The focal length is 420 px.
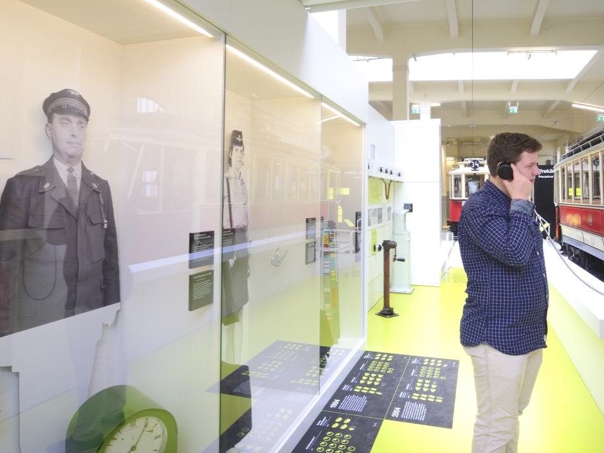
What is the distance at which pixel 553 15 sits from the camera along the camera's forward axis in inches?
259

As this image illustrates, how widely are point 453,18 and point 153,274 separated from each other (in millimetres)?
7005

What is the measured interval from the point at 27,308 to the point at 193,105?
1.11 meters

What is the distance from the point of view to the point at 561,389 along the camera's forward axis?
353 centimetres

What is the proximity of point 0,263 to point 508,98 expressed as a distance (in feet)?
37.2

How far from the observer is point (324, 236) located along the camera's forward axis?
3777mm

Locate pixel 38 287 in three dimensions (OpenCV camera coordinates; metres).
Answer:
(-0.94, 0.22, 1.66)

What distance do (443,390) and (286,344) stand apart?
1628 millimetres

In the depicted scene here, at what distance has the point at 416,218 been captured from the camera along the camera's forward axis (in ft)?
25.7

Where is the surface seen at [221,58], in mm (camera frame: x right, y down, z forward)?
(-401, -884, 2234)

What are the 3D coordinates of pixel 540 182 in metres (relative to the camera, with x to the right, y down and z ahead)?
(3.07, -0.56, 4.95)

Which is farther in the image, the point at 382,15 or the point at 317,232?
the point at 382,15

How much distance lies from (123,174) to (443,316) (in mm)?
5135

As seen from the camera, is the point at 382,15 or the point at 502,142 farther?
the point at 382,15

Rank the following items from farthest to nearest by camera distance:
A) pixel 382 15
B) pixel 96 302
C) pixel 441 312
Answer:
pixel 382 15 > pixel 441 312 > pixel 96 302

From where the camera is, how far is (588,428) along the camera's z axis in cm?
291

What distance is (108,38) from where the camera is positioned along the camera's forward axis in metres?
1.82

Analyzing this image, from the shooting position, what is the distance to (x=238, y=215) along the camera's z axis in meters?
2.49

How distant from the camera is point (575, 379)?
12.1ft

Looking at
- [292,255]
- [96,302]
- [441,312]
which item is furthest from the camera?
[441,312]

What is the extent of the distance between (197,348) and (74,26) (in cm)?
152

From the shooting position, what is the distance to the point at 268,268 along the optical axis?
9.49 ft

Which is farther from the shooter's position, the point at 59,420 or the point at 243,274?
the point at 243,274
